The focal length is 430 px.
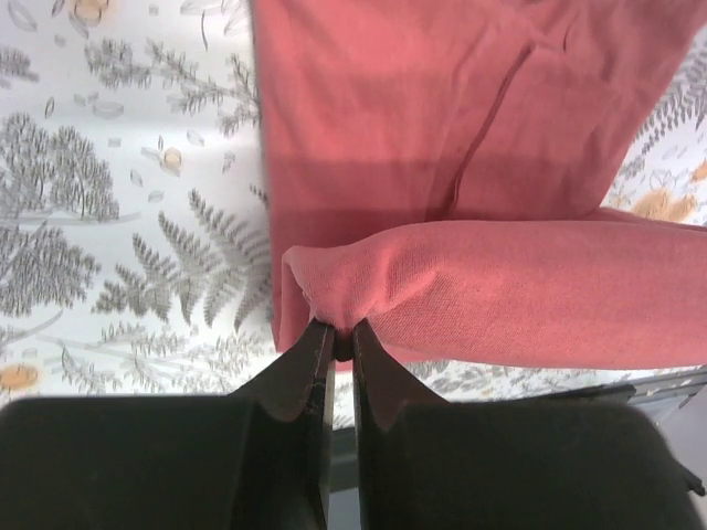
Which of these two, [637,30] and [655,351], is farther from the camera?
[637,30]

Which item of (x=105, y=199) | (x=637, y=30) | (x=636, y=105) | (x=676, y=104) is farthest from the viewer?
(x=676, y=104)

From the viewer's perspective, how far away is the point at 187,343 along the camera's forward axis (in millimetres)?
271

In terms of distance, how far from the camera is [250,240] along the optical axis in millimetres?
240

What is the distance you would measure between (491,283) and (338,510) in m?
0.460

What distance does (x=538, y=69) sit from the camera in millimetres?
222

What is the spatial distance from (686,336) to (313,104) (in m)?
0.183

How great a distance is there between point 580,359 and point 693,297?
0.046 m

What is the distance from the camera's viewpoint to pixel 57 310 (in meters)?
0.227

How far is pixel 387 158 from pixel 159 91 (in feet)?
0.361

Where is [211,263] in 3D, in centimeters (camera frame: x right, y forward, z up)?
(-7.4, 24.1, 0.3)

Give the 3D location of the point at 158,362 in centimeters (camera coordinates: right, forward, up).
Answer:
(-11.7, 27.2, -5.9)

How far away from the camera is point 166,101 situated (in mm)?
184

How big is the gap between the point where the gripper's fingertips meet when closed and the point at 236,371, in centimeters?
17.7

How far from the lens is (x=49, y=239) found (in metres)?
0.203

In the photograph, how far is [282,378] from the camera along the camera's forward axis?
0.286 feet

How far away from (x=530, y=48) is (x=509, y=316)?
147 mm

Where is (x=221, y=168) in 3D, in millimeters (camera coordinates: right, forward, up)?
(-60, 210, 49)

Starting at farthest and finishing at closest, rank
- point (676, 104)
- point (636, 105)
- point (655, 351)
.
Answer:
point (676, 104) → point (636, 105) → point (655, 351)

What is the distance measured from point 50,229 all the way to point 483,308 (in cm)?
19.5

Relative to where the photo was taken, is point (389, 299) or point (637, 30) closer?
point (389, 299)

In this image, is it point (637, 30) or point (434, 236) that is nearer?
point (434, 236)

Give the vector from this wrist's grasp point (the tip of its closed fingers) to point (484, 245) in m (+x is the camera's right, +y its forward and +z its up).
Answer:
(0.050, 0.002, 0.026)

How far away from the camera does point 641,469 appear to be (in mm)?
31

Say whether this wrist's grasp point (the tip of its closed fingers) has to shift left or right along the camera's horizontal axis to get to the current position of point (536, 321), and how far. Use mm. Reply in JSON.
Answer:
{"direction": "right", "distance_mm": 70}

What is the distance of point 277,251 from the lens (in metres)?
0.240

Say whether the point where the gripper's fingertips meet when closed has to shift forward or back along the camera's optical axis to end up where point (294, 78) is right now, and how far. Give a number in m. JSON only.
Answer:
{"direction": "forward", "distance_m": 0.039}
